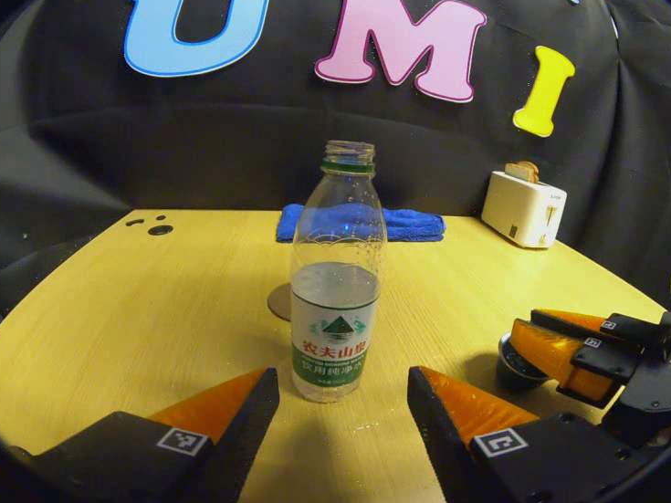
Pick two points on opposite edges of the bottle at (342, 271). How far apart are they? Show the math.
Real size ≈ 5.6 cm
Edges: (291, 266), (379, 276)
Size in the image = √((379 − 291)² + (276 − 266)²) = 89 px
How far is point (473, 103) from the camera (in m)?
0.554
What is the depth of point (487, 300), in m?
0.389
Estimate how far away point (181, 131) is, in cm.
49.0
